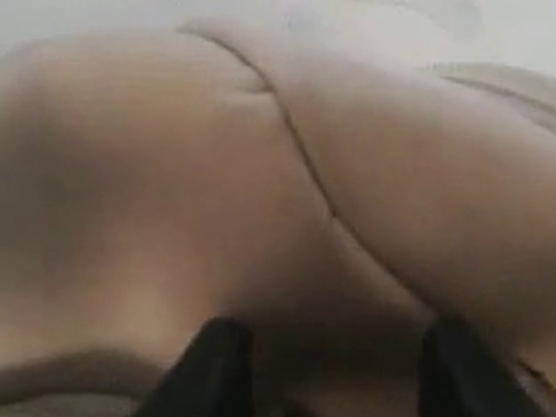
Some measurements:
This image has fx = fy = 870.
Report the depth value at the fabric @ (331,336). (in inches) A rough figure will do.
5 in

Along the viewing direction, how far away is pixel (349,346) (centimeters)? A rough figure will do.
12 cm

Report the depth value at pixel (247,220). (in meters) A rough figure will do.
0.12 m

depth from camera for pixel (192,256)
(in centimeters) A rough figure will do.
12 cm

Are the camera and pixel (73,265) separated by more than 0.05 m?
Yes

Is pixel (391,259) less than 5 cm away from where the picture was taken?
No

